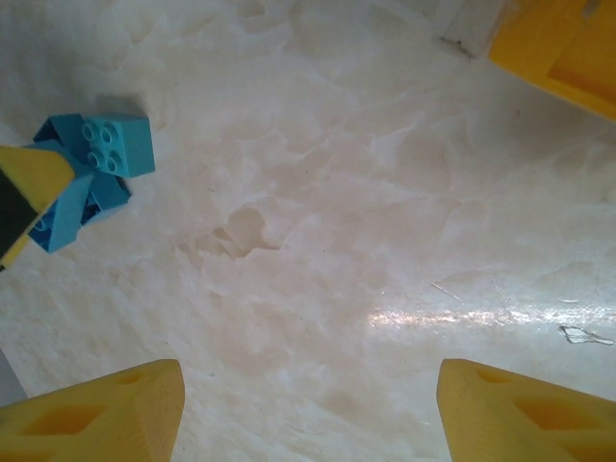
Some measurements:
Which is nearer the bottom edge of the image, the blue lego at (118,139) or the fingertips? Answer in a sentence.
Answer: The fingertips are closer to the bottom edge than the blue lego at (118,139).
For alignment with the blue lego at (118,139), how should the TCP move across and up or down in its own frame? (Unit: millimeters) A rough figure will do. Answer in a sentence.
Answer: Go 104 mm left and 30 mm up.
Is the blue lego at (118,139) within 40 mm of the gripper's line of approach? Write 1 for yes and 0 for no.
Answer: 0
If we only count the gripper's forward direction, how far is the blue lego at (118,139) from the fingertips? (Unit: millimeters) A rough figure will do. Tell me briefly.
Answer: Roughly 140 mm ahead of the tips.
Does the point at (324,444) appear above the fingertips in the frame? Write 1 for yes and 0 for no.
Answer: 0.
